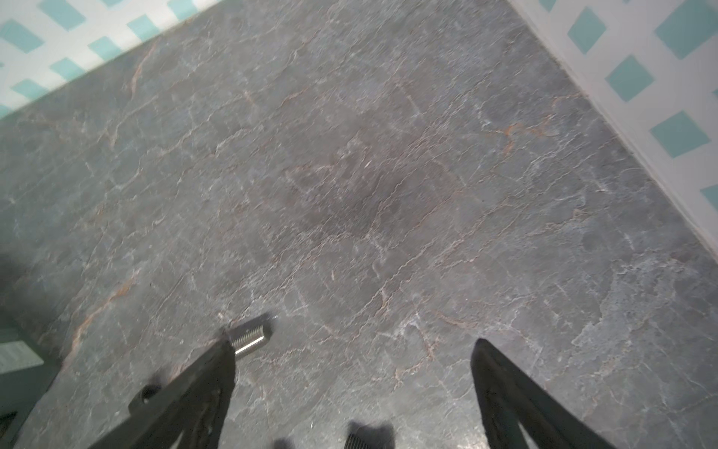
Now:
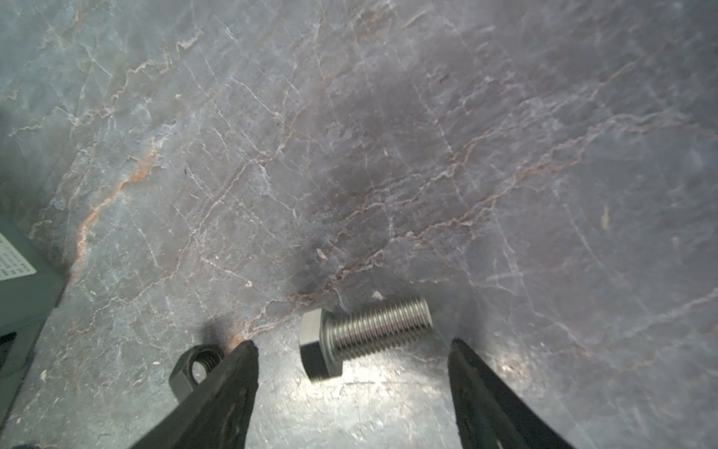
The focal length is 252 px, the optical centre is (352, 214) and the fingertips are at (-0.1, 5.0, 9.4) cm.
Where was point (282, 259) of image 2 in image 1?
[200, 323]
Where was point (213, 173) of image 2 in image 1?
[166, 283]
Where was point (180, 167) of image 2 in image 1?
[147, 283]
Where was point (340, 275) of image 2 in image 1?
[229, 325]
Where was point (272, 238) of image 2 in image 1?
[195, 312]
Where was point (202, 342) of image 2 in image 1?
[150, 387]
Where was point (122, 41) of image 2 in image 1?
[123, 223]
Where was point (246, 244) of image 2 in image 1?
[181, 318]
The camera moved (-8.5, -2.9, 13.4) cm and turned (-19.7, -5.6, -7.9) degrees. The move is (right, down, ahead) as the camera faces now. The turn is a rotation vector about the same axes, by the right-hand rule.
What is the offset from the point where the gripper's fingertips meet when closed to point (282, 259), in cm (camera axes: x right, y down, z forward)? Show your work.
In image 1: (200, 323)
Lens distortion: small, but non-square pixels can throw off triangulation
Depth ≈ 11.8 cm
Right of the camera = (x − centre x) × depth / focal length = (282 − 352) × 11.8 / 252 = -3.3 cm
Down from the camera = (y − centre y) × depth / focal length = (259 − 214) × 11.8 / 252 = 2.1 cm
From the fingertips = (right, down, depth) − fingertips = (-3.3, 2.1, 11.8) − (-0.1, 5.0, 9.4) = (-3.2, -2.9, 2.4) cm
Between the fingers? no
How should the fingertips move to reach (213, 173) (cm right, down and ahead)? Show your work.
In image 1: (166, 283)
Lens distortion: small, but non-square pixels can throw off triangulation
Depth ≈ 12.3 cm
Right of the camera = (x − centre x) × depth / focal length = (213 − 352) × 12.3 / 252 = -6.8 cm
Down from the camera = (y − centre y) × depth / focal length = (173 − 214) × 12.3 / 252 = -2.0 cm
From the fingertips = (right, down, depth) − fingertips = (-6.8, -2.0, 12.3) − (-0.1, 5.0, 9.4) = (-6.7, -7.0, 2.9) cm
Between the fingers? no
